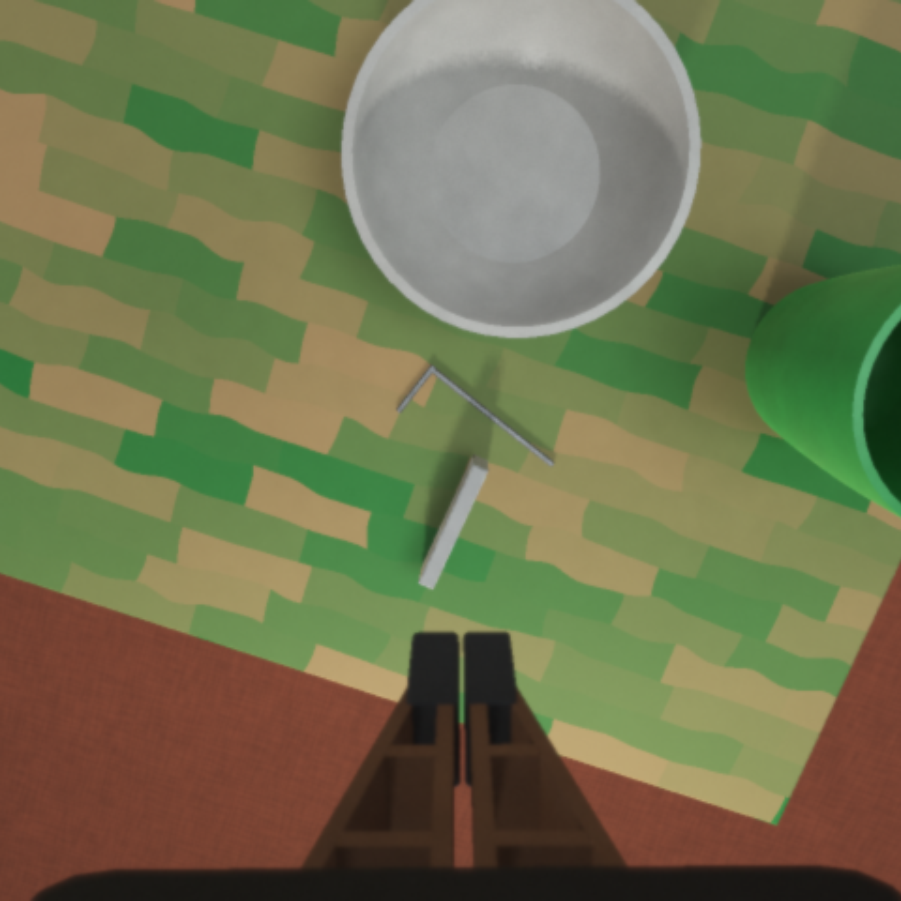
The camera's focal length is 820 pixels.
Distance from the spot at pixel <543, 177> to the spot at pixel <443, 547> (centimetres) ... 17.6
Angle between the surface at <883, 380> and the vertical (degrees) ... 90
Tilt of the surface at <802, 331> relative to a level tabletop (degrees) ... 87
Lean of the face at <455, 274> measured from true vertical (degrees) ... 40
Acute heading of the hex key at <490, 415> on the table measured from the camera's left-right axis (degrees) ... 38
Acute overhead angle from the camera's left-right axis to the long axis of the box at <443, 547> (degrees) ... 66
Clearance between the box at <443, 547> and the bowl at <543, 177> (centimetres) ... 6.6
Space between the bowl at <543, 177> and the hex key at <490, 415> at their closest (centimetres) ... 4.1
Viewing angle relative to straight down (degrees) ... 11
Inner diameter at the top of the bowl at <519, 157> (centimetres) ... 13.2
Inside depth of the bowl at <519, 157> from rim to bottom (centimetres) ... 5.2
